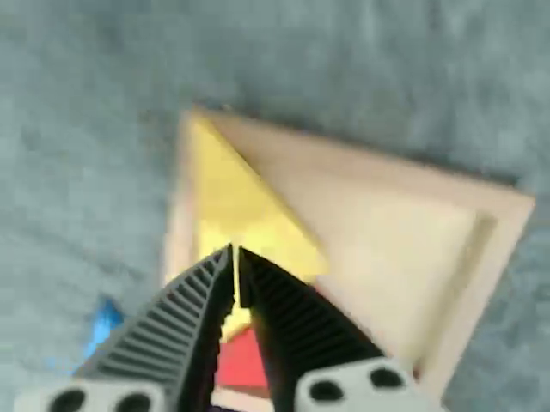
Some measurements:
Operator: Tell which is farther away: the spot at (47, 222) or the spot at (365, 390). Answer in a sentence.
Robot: Comparing the spot at (47, 222) with the spot at (365, 390), the object at greater depth is the spot at (47, 222).
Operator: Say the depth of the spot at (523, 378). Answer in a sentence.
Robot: The z-distance from the camera to the spot at (523, 378) is 168 mm.
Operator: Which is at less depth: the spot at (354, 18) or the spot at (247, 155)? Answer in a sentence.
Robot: Of the spot at (354, 18) and the spot at (247, 155), the lower depth value goes to the spot at (354, 18).
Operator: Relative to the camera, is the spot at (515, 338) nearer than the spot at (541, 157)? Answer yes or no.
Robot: No.
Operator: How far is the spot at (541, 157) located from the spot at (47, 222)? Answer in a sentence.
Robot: Measured point to point, the spot at (541, 157) and the spot at (47, 222) are 187 mm apart.
